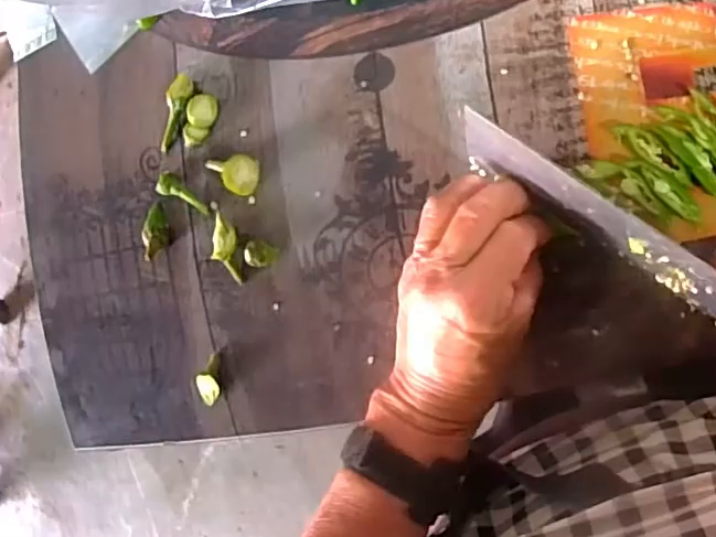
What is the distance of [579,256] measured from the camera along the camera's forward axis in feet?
1.17

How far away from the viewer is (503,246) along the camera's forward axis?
30.9 cm

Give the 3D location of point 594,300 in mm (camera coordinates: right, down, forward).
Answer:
(128, 18, 354)

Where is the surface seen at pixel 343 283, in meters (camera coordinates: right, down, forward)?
(-0.008, 0.008, 0.391)

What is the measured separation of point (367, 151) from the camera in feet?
1.26

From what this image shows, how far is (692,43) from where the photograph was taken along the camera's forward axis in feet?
1.09

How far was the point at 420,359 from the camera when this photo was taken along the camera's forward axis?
1.087 ft

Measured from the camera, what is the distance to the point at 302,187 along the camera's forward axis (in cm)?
39.5

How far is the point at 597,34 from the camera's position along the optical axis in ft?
1.13

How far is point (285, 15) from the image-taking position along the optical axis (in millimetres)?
394

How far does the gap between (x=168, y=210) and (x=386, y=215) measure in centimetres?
14.4

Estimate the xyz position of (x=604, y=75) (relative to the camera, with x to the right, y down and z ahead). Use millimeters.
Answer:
(133, -107, 347)

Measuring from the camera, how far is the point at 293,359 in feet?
1.32
